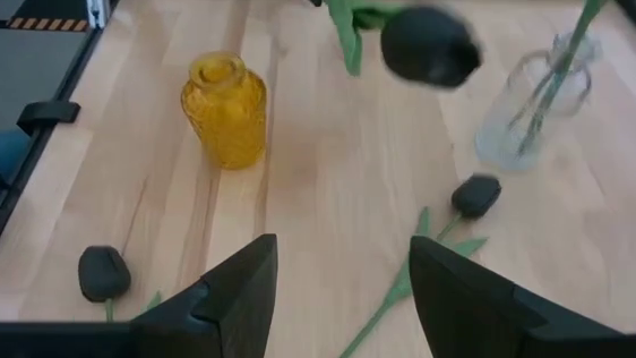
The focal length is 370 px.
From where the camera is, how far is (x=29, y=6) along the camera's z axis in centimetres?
185.4

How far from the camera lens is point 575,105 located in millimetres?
304

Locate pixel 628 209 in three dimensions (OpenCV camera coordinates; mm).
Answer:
(294, 28, 348)

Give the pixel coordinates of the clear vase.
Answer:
(525,116)

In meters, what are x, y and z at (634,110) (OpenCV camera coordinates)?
(0.360, -0.078, 0.420)

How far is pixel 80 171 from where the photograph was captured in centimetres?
34.8

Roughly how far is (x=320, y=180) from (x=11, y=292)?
0.27 meters

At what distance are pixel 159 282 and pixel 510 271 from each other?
0.29 metres

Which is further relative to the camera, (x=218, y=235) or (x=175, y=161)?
(x=175, y=161)

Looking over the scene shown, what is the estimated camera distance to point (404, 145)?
1.248ft

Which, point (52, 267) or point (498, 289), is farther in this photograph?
point (52, 267)

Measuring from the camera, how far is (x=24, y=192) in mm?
333

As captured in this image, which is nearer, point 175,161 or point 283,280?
point 283,280

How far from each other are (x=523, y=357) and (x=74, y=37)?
7.136ft

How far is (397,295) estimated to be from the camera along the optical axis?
0.960 feet

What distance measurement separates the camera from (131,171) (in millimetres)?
350

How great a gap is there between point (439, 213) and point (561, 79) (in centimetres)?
14.5

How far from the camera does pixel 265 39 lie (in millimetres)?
468
